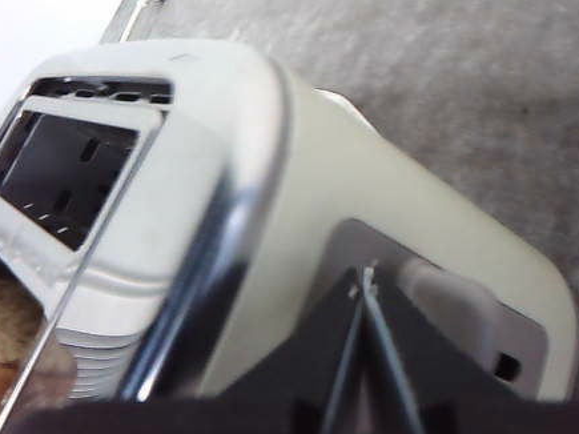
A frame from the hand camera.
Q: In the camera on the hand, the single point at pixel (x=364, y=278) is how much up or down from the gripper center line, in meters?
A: up: 0.006 m
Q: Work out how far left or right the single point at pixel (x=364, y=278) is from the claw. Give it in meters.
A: left: 0.001 m
